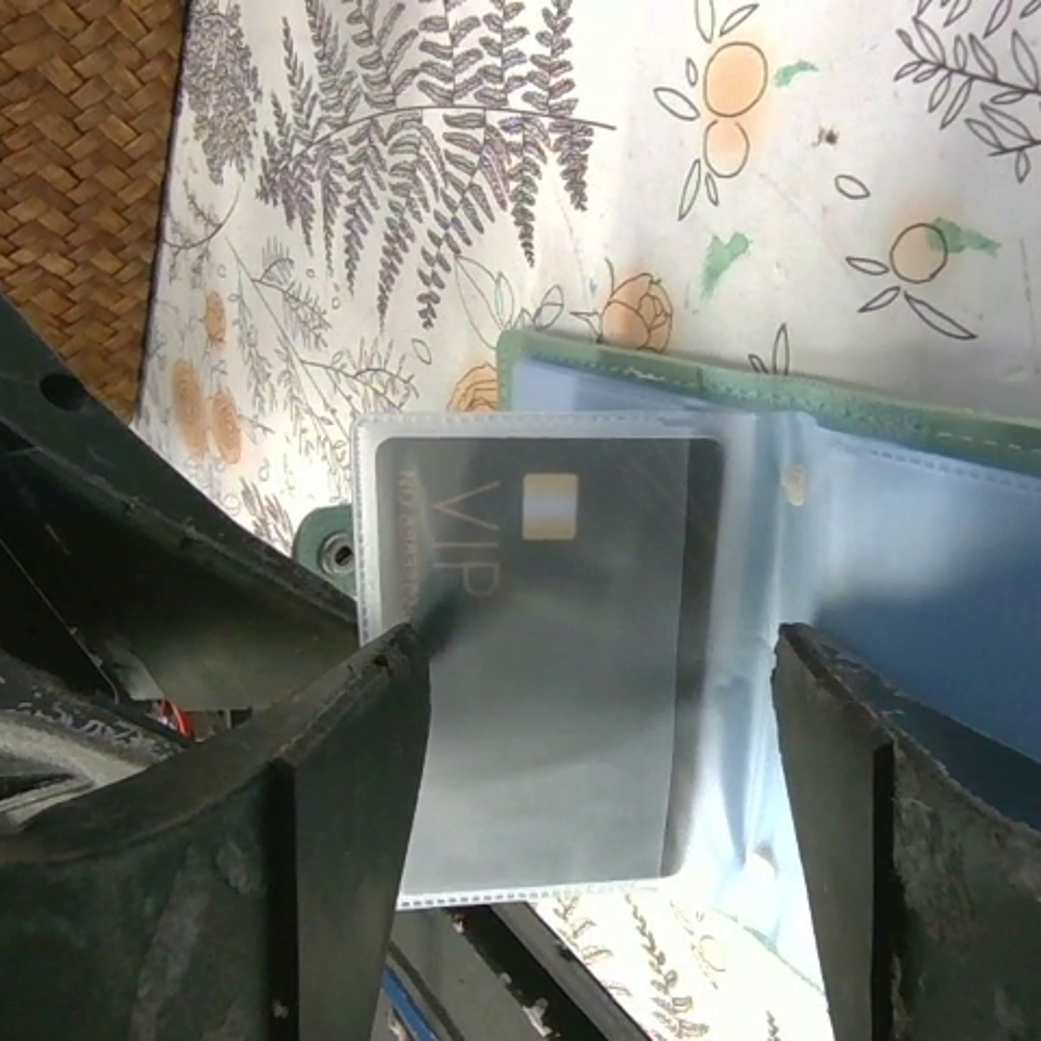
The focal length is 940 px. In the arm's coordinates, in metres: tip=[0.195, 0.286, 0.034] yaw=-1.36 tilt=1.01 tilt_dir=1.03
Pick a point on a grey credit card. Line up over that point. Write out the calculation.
Grey credit card: at (547, 532)
Where the gripper would land: (600, 646)
Offset right in the image ≈ -0.003 m
Offset up in the image ≈ 0.019 m
Image right, in the arm's axes = (cos(yaw), sin(yaw)) = (cos(-1.36), sin(-1.36)) = (0.209, -0.978)
Image up, in the arm's axes = (-sin(yaw), cos(yaw)) = (0.978, 0.209)
Move = offset right × image right + offset up × image up = -0.003 × (0.209, -0.978) + 0.019 × (0.978, 0.209) = (0.018, 0.007) m
Target = tip + move = (0.195, 0.286) + (0.018, 0.007) = (0.213, 0.293) m
Length of the move = √(0.018² + 0.007²) = 0.019 m
Lined up to begin with (within 0.02 m)? 0.019 < 0.02, so yes
